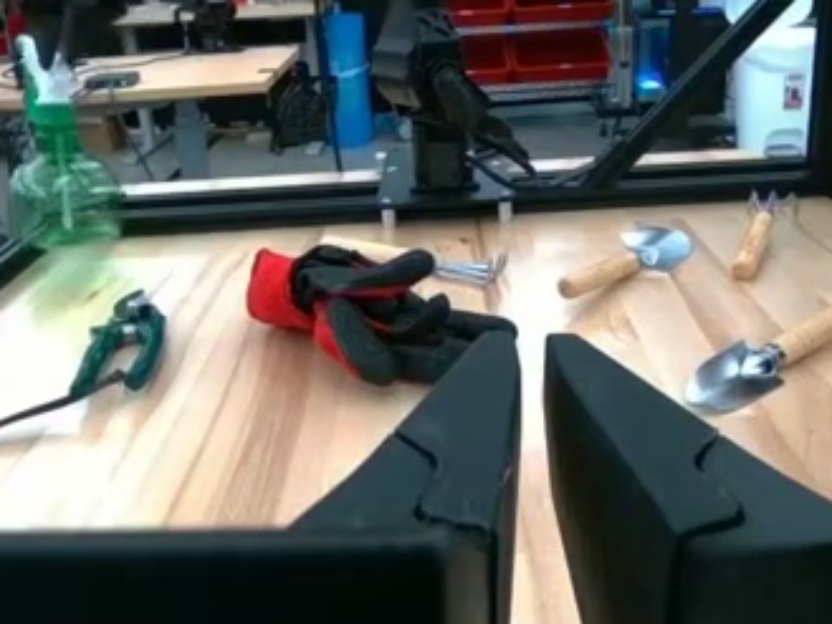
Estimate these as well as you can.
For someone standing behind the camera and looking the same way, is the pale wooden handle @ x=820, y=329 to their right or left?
right
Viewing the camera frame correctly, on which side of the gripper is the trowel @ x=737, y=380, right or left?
right
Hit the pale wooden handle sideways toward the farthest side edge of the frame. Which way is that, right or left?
left
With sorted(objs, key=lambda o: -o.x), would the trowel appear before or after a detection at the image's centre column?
before
